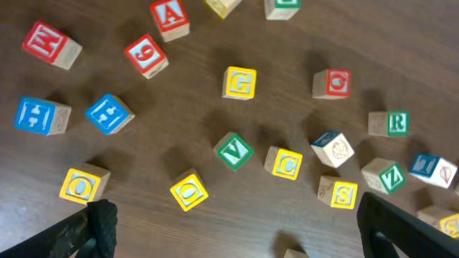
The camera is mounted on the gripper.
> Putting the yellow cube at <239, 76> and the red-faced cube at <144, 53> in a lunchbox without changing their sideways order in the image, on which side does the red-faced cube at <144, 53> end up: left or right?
left
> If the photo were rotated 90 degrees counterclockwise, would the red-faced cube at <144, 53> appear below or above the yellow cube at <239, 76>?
below
